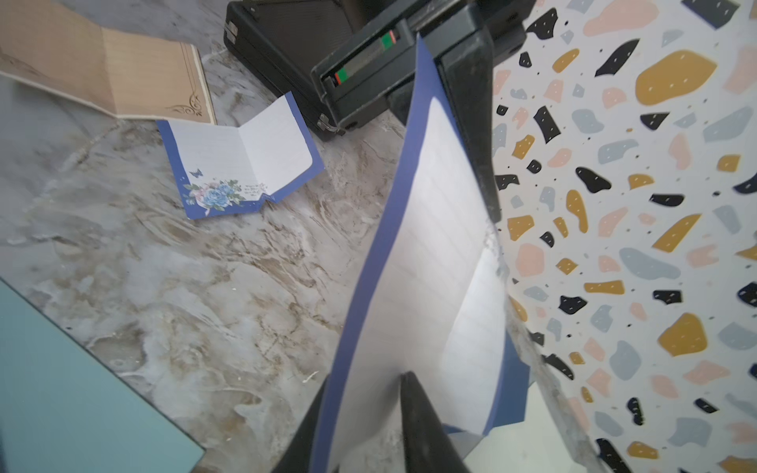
**Which way is the paper at 243,166, left or right of the gripper jaws?**
left

**How far does the hand have to reach forward to get level with the paper at 243,166?**
0.263 m

**Where is the paper at 243,166 vertically relative to where my hand is pointing, in the wrist camera image?**
0.012 m up

